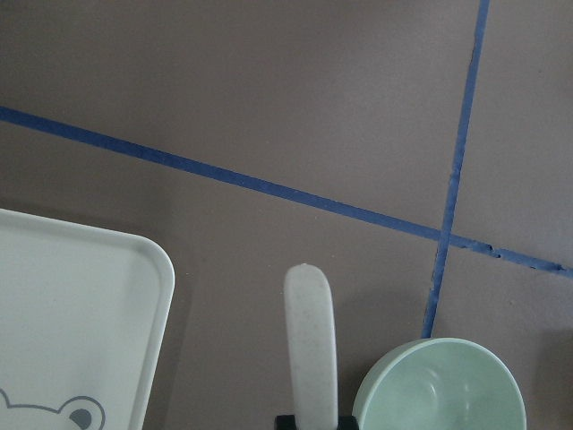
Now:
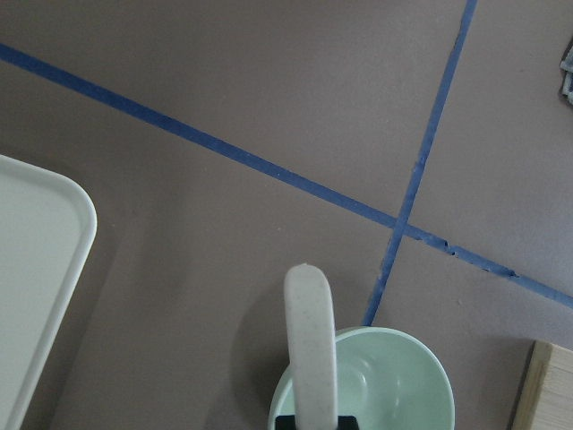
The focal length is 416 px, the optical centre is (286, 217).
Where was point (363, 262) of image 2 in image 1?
[415, 276]
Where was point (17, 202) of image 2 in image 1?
[102, 265]
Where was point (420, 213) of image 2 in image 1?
[462, 222]
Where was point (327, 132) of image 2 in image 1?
[364, 159]
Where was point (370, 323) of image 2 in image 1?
[429, 334]
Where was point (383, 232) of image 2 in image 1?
[430, 245]
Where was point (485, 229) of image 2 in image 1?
[527, 228]
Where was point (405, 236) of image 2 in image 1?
[450, 247]
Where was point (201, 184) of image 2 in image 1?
[258, 224]
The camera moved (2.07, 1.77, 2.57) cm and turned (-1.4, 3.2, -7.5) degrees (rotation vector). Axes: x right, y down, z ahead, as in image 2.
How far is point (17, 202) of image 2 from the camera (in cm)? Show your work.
Same point in image 1: (102, 265)
Lens distortion: small
Without the rotation = (102, 265) rotated by (1.4, -3.2, 7.5) degrees = (70, 229)
Shift in x = 70 - 17 = 53 px
Pixels from centre = 70 - 286 = -216 px
Depth = (focal length * move right - pixels from centre * move ahead) / shift = (416 * 2.07 - (-216) * 2.57) / 53 = (861.12 - (-555.12)) / 53 = 1416.24 / 53 = 26.7 cm
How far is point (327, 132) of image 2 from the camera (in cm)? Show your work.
Same point in image 1: (364, 159)
Lens distortion: small
Without the rotation = (364, 159) rotated by (1.4, -3.2, 7.5) degrees = (348, 158)
Shift in y = 158 - 132 = 26 px
Pixels from centre = 158 - 217 = -59 px
Depth = (focal length * move down - pixels from centre * move ahead) / shift = (416 * 1.77 - (-59) * 2.57) / 26 = (736.32 - (-151.63)) / 26 = 887.95 / 26 = 34.2 cm
